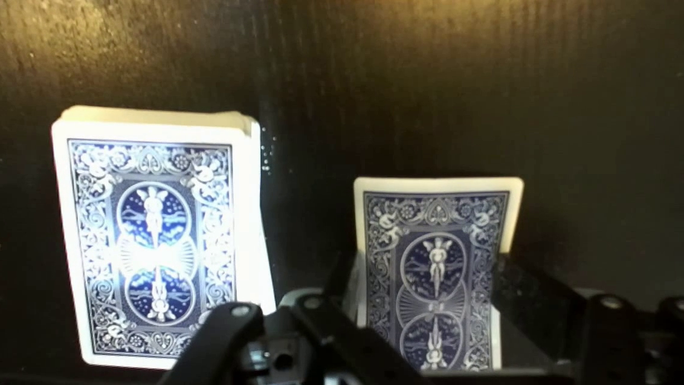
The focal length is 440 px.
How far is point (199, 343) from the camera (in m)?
0.103
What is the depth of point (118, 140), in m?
0.146
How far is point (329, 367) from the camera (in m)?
0.097
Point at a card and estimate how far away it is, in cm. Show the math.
Location: (159, 168)
Endpoints: (66, 242), (261, 226)
Size in the image = sqrt((261 - 66)**2 + (242 - 226)**2) = 196 px
True size ~ 6.8 cm
Distance from the camera = focal length * true size / size in the image = 440 * 6.8 / 196 = 15.3 cm
